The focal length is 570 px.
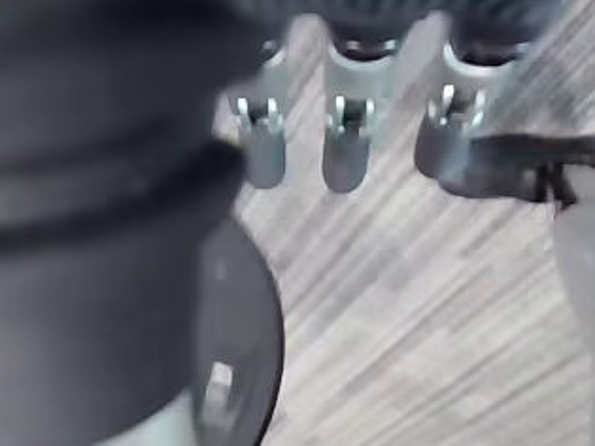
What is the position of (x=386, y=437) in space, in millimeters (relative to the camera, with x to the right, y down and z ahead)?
(144, 348, 895)

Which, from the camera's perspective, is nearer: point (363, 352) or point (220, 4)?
point (220, 4)

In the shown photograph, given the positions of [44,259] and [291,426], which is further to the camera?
[291,426]

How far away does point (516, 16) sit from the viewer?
75mm

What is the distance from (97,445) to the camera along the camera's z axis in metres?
0.058

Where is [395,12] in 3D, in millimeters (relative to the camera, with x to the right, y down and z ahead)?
(11, -24, 67)

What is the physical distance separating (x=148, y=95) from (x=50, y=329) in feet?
0.070

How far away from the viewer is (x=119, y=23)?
40 millimetres

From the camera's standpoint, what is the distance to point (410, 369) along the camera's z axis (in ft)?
2.657

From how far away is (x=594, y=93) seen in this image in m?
0.561

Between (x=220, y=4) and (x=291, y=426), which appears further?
(x=291, y=426)

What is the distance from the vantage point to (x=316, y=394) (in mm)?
883

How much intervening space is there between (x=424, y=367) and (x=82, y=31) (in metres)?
0.818

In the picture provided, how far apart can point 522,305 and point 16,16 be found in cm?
74.8

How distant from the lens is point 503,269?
686mm

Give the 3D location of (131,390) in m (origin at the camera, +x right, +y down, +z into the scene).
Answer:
(-0.016, 0.016, 0.055)

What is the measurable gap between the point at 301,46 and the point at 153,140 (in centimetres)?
60.4

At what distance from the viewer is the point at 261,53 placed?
0.052 meters

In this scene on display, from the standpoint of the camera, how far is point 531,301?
0.700m

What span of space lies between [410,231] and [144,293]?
658mm
